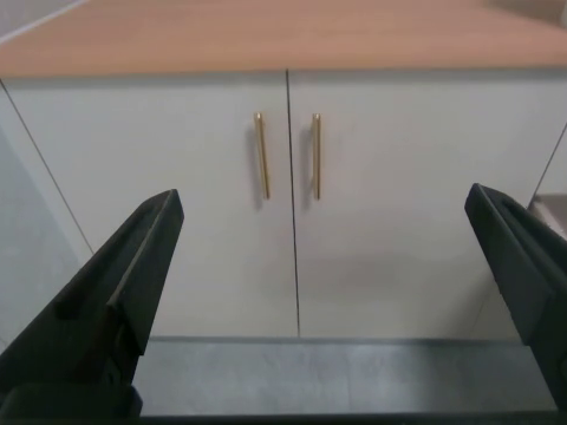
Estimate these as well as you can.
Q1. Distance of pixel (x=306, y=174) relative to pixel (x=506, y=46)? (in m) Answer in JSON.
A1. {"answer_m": 0.330}

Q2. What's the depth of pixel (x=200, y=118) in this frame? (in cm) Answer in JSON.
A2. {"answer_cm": 55.5}

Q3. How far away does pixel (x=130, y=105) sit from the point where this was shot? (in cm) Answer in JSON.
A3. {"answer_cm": 54.8}

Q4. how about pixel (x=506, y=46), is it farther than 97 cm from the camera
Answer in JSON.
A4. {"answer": false}

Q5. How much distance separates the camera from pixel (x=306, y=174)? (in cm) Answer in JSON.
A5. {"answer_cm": 60.9}

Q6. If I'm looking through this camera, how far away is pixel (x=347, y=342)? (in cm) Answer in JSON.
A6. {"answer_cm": 100.4}

